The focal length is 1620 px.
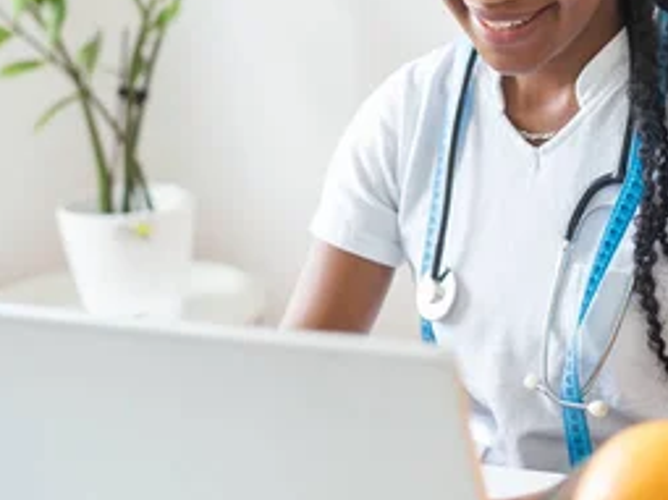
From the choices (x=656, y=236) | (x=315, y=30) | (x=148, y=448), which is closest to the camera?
(x=148, y=448)

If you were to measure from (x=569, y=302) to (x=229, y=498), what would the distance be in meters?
0.68

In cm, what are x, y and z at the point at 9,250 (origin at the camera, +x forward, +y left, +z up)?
(302, 60, 0)

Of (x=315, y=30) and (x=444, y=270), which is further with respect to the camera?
(x=315, y=30)

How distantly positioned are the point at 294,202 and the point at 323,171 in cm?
9

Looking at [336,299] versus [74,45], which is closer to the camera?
[336,299]

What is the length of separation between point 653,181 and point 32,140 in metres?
1.78

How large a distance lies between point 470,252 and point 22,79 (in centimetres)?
162

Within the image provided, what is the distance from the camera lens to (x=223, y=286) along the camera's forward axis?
9.44 ft

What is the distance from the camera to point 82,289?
8.65 ft

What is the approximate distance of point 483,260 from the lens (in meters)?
1.56

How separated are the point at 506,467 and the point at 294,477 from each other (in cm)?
60

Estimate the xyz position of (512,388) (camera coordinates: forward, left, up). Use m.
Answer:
(1.54, -0.17, -0.13)

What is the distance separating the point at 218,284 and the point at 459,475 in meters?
2.10

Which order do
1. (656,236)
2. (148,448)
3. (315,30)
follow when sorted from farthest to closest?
1. (315,30)
2. (656,236)
3. (148,448)

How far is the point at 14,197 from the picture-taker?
3010 mm

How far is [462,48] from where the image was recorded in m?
1.69

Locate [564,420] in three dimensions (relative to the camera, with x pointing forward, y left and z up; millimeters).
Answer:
(1518, -215, -159)

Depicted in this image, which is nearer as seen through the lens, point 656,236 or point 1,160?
point 656,236

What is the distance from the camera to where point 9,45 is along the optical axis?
2.94 metres

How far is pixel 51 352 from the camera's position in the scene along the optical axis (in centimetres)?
90

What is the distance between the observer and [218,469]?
2.91 feet

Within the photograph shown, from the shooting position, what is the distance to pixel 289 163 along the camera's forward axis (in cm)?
305
